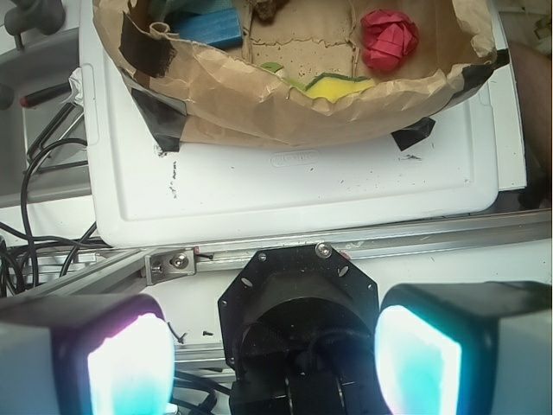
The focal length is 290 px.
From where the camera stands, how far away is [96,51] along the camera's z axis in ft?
0.970

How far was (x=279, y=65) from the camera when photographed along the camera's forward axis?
290mm

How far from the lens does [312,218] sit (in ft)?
0.960

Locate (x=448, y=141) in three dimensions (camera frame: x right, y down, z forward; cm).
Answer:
(19.4, -7.3, 28.6)

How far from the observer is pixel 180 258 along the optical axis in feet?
0.960

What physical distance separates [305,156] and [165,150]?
14.4 centimetres

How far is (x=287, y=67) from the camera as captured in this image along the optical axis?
0.955ft

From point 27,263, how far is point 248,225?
0.272 meters

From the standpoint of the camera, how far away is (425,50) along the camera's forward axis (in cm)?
26.5

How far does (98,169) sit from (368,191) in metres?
0.282

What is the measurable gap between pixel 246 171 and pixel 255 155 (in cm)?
1.9

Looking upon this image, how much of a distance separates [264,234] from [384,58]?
202 mm

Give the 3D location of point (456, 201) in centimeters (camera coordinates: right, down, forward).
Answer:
(20.1, -1.1, 28.7)

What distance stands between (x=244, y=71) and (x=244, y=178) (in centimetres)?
14.6

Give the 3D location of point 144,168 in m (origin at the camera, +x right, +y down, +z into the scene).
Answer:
(-0.124, -0.045, 0.297)

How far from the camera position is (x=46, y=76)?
0.327 metres

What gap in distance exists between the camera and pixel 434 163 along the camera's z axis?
0.287 meters

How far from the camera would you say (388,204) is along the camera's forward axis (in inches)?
11.34
